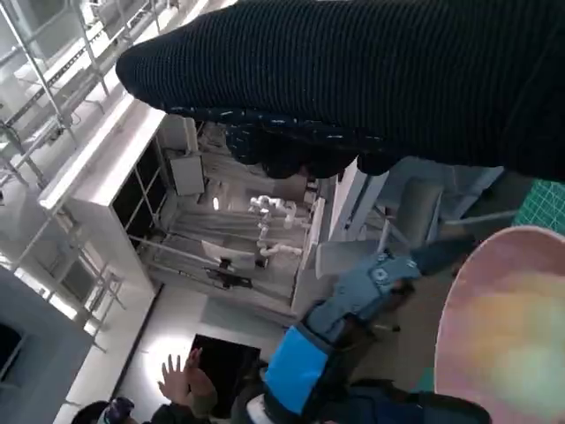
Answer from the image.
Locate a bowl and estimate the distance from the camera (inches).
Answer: <512, 336>, 11.8 in
